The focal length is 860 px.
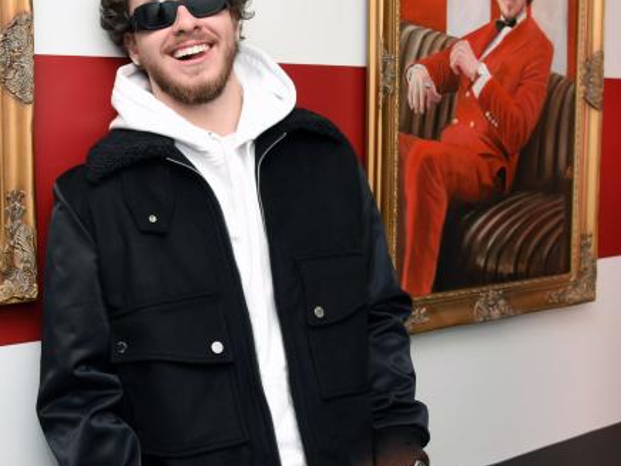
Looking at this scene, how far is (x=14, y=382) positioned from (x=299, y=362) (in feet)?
1.65

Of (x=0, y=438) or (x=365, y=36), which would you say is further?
(x=365, y=36)

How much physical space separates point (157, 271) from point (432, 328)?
35.7 inches

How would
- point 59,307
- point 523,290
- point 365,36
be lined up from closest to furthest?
point 59,307 → point 365,36 → point 523,290

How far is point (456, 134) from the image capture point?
209cm

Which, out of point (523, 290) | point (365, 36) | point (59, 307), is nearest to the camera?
point (59, 307)

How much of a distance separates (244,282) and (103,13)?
1.77 ft

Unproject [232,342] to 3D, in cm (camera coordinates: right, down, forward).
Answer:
(-13, 18, 140)

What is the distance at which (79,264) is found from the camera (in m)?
1.33

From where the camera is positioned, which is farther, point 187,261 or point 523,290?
point 523,290

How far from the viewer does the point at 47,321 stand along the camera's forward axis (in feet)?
4.41

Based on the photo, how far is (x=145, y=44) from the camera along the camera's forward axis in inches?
57.3

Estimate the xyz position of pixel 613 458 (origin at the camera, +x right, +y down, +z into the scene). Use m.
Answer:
(0.86, 0.65, 2.72)

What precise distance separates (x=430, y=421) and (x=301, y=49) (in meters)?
0.96

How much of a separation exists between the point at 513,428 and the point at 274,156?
1.22 metres

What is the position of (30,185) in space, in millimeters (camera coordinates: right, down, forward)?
(-482, -80, 1427)

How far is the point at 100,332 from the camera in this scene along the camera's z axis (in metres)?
1.32

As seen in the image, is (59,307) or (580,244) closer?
(59,307)

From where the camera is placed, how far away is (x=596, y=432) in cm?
266

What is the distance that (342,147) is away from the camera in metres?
1.66

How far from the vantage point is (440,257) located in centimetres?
210

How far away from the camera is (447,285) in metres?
2.13

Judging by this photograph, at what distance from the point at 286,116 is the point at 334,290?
32cm
